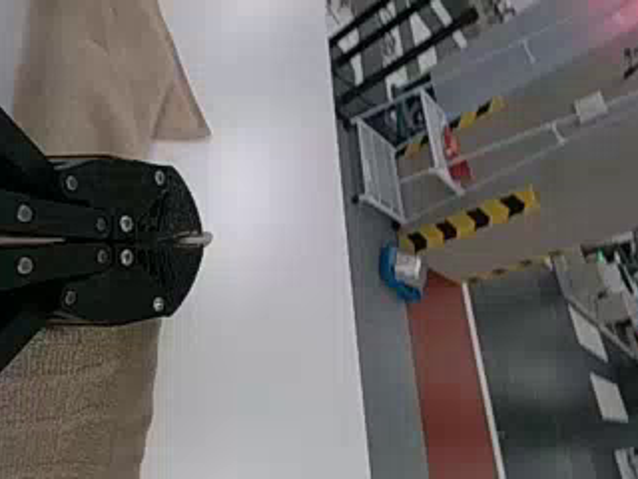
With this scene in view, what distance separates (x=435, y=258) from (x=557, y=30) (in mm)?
1406

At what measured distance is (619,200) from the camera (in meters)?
2.09

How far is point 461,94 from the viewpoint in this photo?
2.62 meters

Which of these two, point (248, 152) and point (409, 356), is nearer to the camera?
point (248, 152)

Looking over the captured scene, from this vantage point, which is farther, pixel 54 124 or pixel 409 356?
pixel 409 356

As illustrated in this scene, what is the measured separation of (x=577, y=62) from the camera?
2.15 m

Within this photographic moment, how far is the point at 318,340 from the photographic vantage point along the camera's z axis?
518mm

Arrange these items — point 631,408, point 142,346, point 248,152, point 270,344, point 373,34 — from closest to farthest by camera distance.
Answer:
point 142,346 → point 270,344 → point 248,152 → point 373,34 → point 631,408

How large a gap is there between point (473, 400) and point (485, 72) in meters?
2.00

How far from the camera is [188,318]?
1.311ft

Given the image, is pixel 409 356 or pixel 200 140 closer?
pixel 200 140

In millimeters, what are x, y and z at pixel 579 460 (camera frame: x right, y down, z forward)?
(2456, 2083, 3903)

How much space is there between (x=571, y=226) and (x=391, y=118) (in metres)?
1.36

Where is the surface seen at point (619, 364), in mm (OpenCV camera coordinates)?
(5661, 2356, 7751)

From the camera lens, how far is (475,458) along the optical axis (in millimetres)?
2364

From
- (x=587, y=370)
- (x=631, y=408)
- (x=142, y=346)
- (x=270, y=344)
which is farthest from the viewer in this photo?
(x=631, y=408)

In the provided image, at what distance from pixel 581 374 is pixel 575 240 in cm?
355.0

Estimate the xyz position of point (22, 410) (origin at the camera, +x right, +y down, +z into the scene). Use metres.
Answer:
(-0.179, 0.104, 0.273)

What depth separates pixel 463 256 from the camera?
261.3 cm

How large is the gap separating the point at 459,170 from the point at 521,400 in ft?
6.88

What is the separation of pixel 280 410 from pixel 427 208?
2.12 meters

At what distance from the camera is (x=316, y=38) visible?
79.8cm

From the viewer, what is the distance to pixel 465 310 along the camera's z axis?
300.1cm
